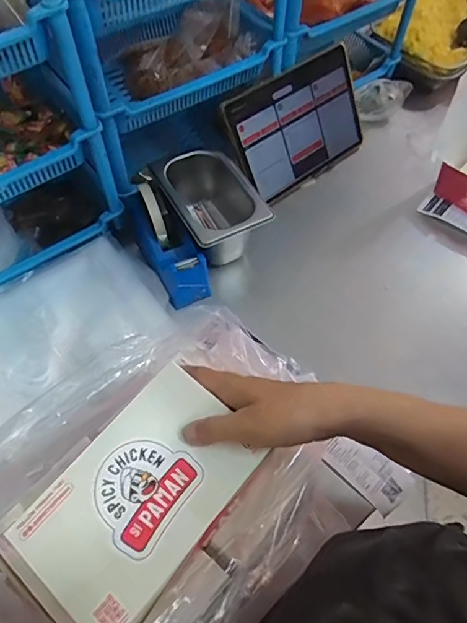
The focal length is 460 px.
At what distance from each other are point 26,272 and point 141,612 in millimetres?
462

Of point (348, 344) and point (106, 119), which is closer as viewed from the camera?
point (106, 119)

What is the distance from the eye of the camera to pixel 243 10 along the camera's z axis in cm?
70.1

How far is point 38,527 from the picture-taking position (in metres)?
0.328

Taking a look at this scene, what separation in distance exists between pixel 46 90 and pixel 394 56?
0.637 m

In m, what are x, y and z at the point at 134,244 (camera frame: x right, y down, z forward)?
(-0.149, -0.101, 0.698)

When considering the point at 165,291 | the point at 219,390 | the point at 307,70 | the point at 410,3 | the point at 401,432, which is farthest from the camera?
the point at 410,3

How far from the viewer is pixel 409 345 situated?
0.687 meters

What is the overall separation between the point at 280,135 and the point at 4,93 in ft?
1.294

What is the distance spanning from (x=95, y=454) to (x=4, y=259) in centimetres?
44.5

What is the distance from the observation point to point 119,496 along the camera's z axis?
335mm

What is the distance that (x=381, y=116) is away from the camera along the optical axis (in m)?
0.834

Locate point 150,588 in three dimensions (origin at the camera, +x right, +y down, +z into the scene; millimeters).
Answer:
(-56, 186, 312)

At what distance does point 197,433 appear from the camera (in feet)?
1.124

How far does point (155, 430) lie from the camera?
358 millimetres

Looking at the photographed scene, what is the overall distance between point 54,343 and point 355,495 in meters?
0.392

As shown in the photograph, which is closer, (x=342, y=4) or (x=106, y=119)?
(x=106, y=119)

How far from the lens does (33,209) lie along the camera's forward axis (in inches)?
26.82

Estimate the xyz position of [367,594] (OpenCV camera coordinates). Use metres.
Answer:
(0.087, 0.184, 0.301)

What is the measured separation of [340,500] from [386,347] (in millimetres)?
269

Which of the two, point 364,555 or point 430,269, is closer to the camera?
point 364,555

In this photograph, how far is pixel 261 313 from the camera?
74.2 cm

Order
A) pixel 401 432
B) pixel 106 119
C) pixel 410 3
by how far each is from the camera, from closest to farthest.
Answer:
pixel 401 432
pixel 106 119
pixel 410 3
